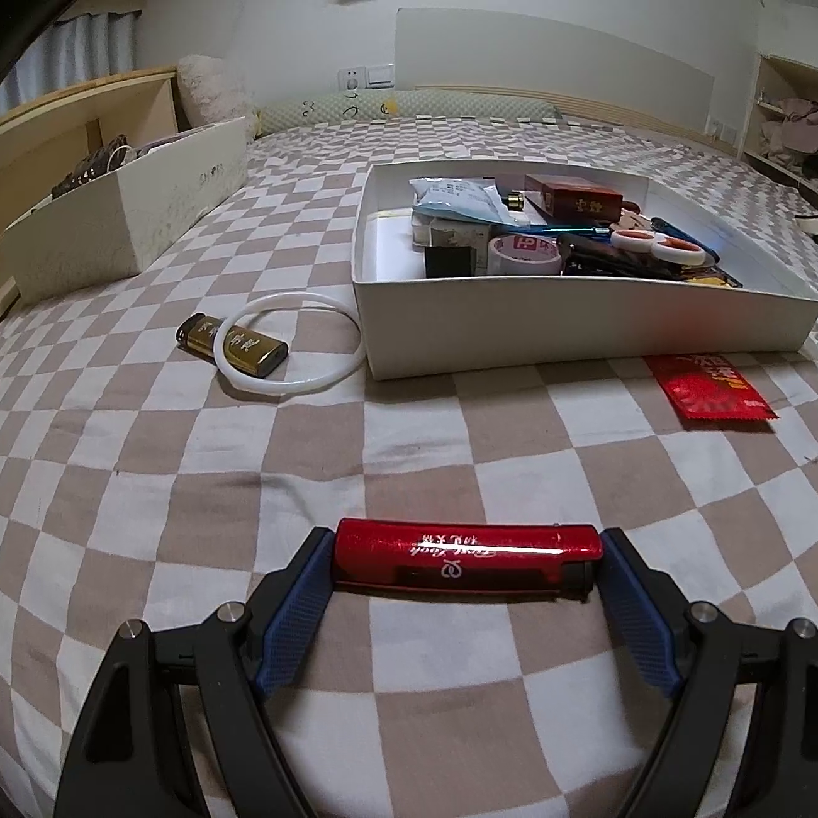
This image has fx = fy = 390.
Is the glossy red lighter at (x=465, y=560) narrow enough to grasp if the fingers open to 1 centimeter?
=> No.
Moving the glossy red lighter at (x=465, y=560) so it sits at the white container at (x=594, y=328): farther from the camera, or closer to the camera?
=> Farther.
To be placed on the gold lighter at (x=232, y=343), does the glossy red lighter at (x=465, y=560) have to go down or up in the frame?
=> Up.
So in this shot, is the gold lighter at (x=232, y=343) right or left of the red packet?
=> Left.
